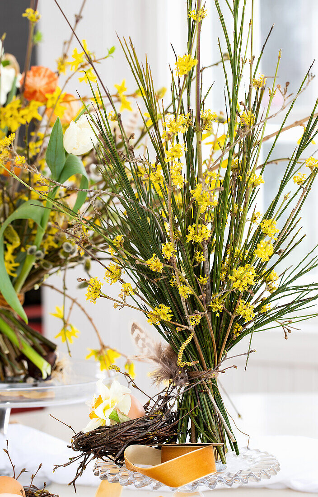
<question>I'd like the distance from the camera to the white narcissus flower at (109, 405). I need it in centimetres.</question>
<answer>74.2</answer>
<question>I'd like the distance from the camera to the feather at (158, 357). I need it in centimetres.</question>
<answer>75.8</answer>
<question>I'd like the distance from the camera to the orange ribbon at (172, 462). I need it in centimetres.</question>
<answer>68.3</answer>
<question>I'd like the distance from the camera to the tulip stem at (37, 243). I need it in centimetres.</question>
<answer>96.7</answer>
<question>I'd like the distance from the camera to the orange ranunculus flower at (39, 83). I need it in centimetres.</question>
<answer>99.7</answer>
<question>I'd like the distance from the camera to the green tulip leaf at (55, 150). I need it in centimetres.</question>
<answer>82.0</answer>
